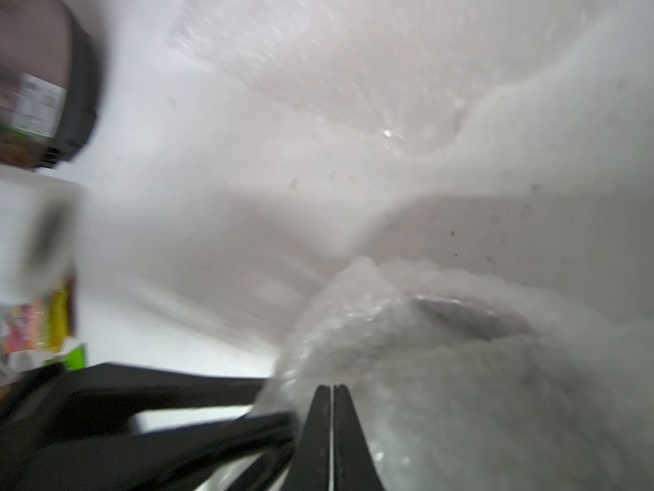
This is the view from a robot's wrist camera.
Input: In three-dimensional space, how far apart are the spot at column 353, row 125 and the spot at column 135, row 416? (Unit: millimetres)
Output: Somewhere around 171 millimetres.
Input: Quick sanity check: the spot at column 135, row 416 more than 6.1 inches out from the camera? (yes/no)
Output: No.
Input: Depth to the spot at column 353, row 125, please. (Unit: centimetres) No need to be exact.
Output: The spot at column 353, row 125 sits about 17 centimetres away.
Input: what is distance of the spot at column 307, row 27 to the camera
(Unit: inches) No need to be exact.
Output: 7 inches, roughly.
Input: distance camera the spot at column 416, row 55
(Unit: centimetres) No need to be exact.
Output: Looks like 15 centimetres.
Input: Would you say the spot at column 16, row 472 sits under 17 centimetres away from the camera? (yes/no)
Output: Yes.
